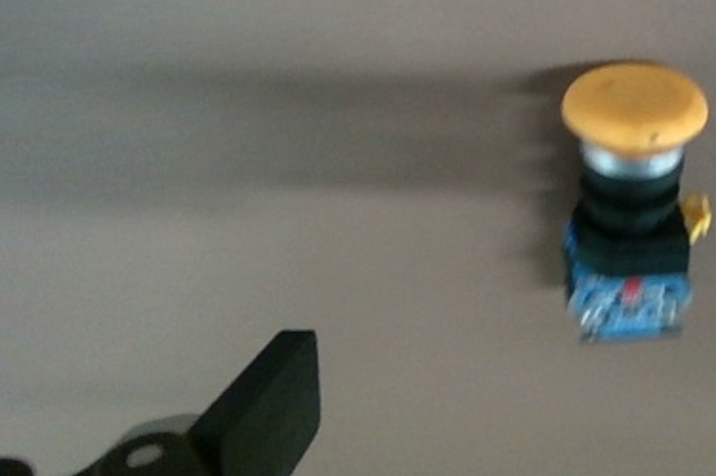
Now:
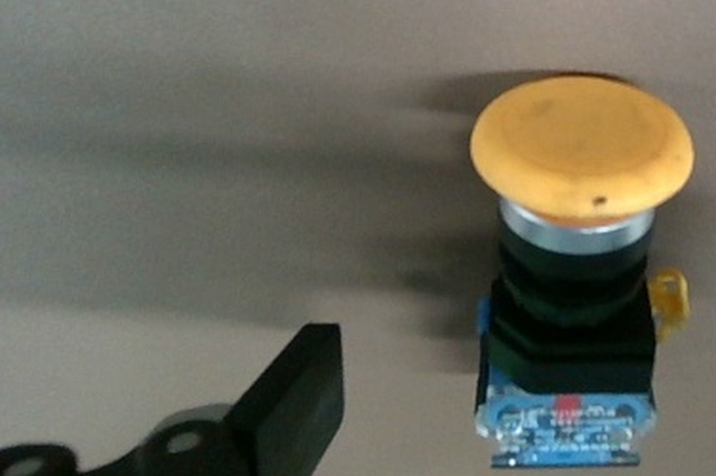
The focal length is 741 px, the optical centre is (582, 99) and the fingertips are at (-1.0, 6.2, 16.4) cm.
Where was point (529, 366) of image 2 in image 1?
[604, 262]
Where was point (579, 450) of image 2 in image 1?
[639, 325]
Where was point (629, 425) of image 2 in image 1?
[673, 303]
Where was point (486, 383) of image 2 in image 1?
[574, 278]
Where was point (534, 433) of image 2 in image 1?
[609, 311]
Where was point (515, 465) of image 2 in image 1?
[593, 342]
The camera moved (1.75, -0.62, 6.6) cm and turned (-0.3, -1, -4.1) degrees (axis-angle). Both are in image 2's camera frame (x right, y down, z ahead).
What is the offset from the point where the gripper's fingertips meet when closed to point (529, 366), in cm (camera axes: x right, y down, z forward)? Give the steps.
Same point in image 1: (604, 262)
Lens distortion: small
Without the rotation = (604, 262) rotated by (0.3, 1, 4.1) degrees = (605, 260)
Disparity in y = 260 - 366 = -106 px
Pixels from centre = 260 - 99 = 161 px
Depth = (focal length · move down - pixels from centre · move ahead) / disparity = (741 · (-0.62) - 161 · 6.6) / (-106) = (-459.42 - 1062.6) / (-106) = -1522.02 / (-106) = 14.4 cm
Right of the camera = (x - centre x) · depth / focal length = (529 - 582) · 14.4 / 741 = -1.0 cm
Down from the camera = (y - centre y) · depth / focal length = (366 - 99) · 14.4 / 741 = 5.2 cm
Offset = (right, down, depth) - fingertips = (-1.0, 5.2, 14.4) - (-1.0, 6.2, 16.4) = (0.0, -1.0, -2.0) cm
Would the fingertips close on that exact spot? maybe
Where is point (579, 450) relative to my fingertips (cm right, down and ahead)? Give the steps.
Same point in image 1: (639, 325)
Lens distortion: small
Without the rotation = (639, 325) rotated by (0.3, 1, 4.1) degrees = (636, 325)
Disparity in y = 325 - 450 = -125 px
Pixels from centre = 325 - 99 = 226 px
Depth = (focal length · move down - pixels from centre · move ahead) / disparity = (741 · (-0.62) - 226 · 6.6) / (-125) = (-459.42 - 1491.6) / (-125) = -1951.02 / (-125) = 15.6 cm
Right of the camera = (x - centre x) · depth / focal length = (579 - 582) · 15.6 / 741 = -0.1 cm
Down from the camera = (y - centre y) · depth / focal length = (450 - 99) · 15.6 / 741 = 7.4 cm
Offset = (right, down, depth) - fingertips = (-0.1, 7.4, 15.6) - (-1.0, 6.2, 16.4) = (0.9, 1.2, -0.8) cm
Would the fingertips close on that exact spot? maybe
